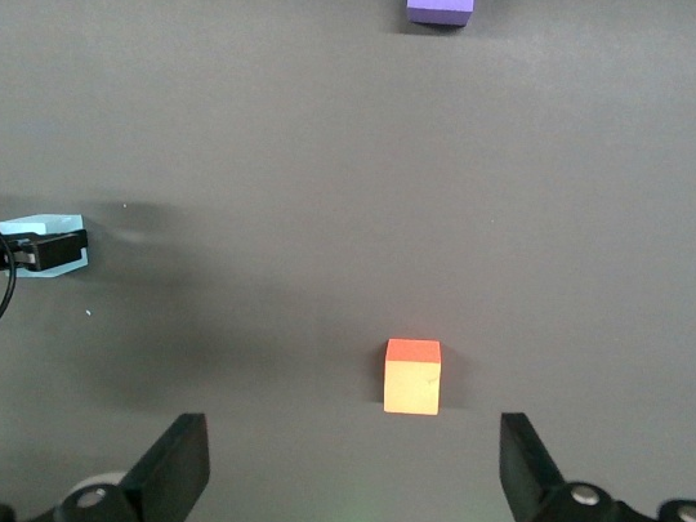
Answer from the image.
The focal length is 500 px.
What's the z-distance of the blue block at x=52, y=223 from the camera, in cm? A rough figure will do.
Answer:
58 centimetres
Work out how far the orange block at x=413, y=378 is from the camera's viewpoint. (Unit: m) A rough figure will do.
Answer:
0.56 metres
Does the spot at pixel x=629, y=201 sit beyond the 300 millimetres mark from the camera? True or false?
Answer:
true
